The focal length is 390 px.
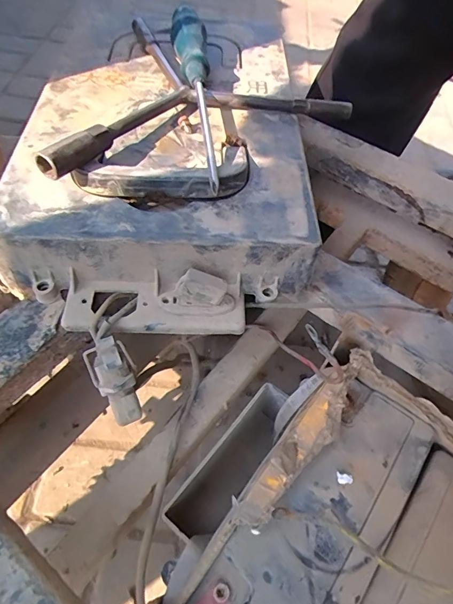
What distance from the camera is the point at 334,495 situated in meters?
0.231

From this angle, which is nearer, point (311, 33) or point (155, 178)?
point (155, 178)

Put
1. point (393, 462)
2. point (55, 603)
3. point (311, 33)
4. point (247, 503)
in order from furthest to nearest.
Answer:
point (311, 33) > point (393, 462) > point (247, 503) > point (55, 603)

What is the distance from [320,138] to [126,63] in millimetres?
192

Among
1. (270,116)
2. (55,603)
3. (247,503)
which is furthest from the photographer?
(270,116)

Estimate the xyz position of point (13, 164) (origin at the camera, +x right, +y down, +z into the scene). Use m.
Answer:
(-0.142, -0.092, 0.263)

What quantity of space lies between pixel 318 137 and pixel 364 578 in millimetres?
360

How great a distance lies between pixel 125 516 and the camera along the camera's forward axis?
0.827 ft

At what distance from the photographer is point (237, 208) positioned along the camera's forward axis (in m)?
0.256

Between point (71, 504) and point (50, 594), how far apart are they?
37.1 centimetres

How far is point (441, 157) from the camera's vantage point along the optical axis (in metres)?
1.014

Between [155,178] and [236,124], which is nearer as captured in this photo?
[155,178]

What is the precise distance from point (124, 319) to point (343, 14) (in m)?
1.637

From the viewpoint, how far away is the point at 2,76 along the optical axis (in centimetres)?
101.6

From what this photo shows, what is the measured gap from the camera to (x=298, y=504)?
0.228 m

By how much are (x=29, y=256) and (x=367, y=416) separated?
0.789ft

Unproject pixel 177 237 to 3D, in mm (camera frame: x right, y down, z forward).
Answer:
(-30, -39, 239)

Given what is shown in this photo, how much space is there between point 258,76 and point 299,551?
1.201 feet

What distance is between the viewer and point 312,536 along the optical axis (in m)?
0.219

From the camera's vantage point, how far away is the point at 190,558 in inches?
8.98

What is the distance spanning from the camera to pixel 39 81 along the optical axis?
1.070 m

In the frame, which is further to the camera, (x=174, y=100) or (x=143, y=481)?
(x=174, y=100)

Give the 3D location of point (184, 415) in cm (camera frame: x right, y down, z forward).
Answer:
(-3.1, 8.2, 28.4)
